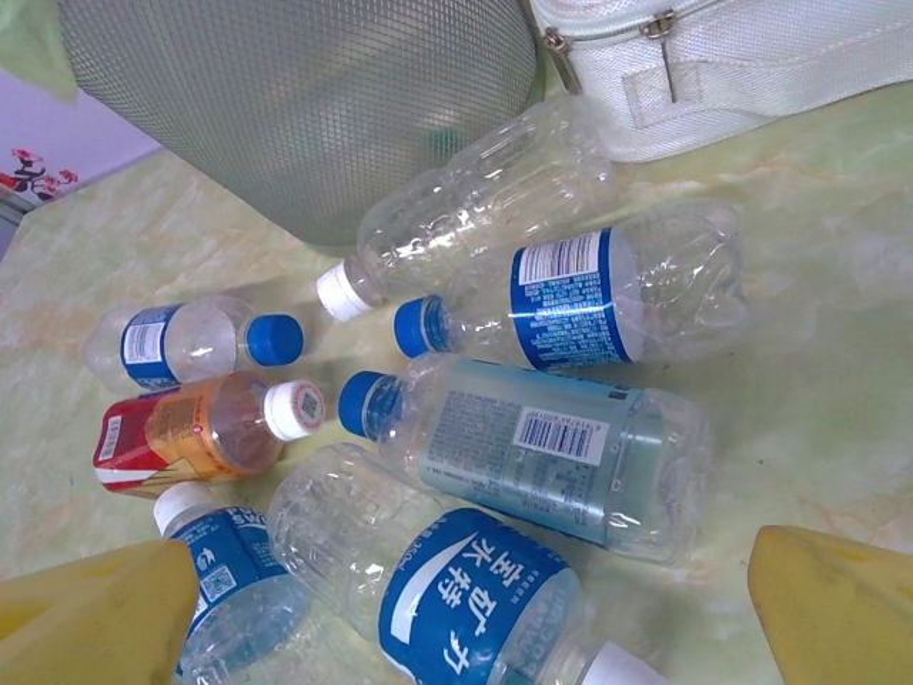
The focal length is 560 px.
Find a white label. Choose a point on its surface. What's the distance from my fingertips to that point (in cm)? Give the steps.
Where the fingertips would meet: pixel (471, 561), depth ≈ 9.3 cm
White label: pixel (565, 435), depth ≈ 19.1 cm
Forward = object depth − fingertip depth = 19.1 − 9.3 = 9.8 cm
Right of the fingertips ≈ 3.4 cm
Down from the fingertips ≈ -0.5 cm
Distance = √(forward² + right² + down²) = √(9.8² + 3.4² + (-0.5)²) = 10.4 cm
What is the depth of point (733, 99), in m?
0.238
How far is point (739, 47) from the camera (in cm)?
21.6
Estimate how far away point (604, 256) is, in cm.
21.2
